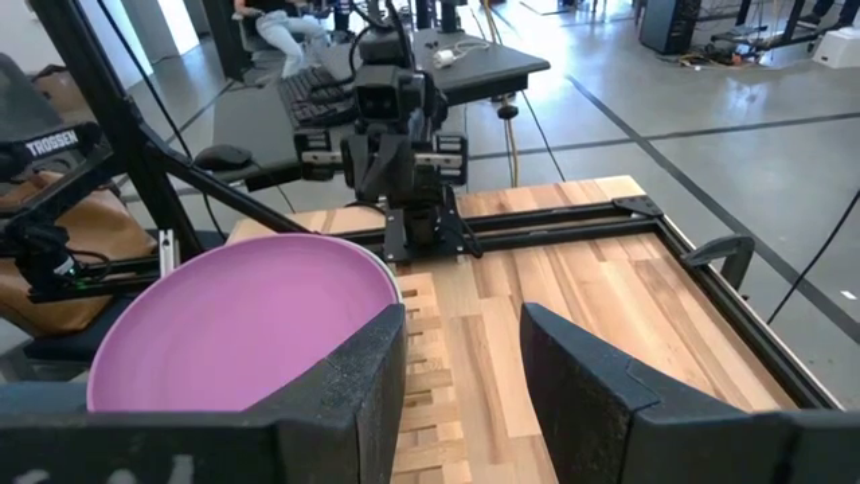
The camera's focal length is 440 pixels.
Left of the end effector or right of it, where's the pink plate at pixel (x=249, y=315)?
Looks like left.
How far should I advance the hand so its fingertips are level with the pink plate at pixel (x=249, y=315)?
That'd be 8 in.
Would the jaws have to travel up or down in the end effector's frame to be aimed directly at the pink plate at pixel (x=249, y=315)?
You'd move down.
